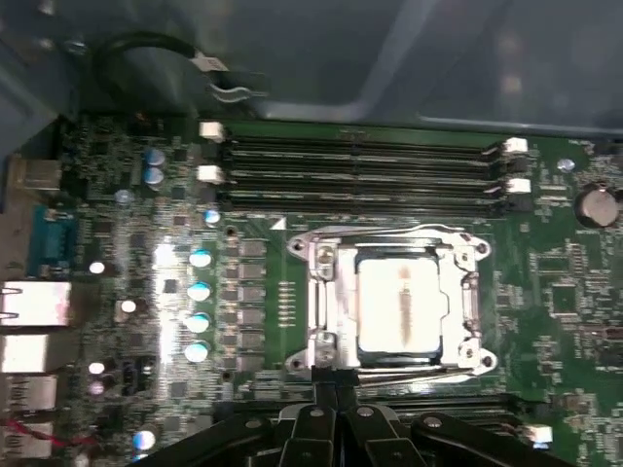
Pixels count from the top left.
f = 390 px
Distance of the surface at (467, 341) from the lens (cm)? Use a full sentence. The depth of the surface at (467, 341) is 18.6 cm.
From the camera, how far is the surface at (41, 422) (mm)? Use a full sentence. Measured from the camera, the surface at (41, 422) is 153 mm away.
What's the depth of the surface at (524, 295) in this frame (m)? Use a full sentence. The range from the camera to the surface at (524, 295) is 0.199 m.
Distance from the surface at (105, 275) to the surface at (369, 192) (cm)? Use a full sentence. The actual distance between the surface at (369, 192) and the surface at (105, 275) is close to 13.2 cm.
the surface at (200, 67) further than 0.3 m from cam no
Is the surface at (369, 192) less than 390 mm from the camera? yes
